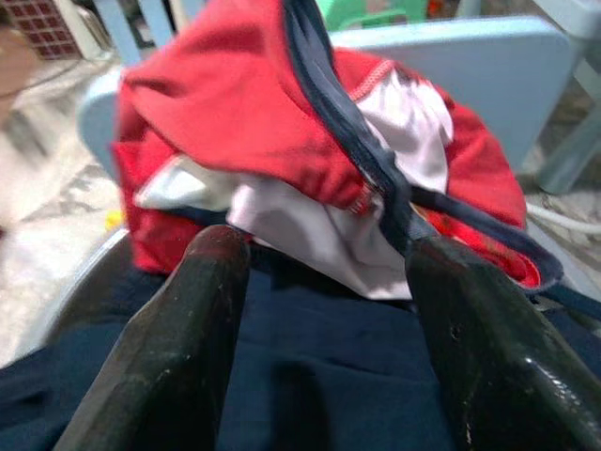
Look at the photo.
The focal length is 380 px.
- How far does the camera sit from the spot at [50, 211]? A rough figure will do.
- 98 cm
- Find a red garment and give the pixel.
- [216, 114]
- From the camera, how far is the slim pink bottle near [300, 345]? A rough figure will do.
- not found
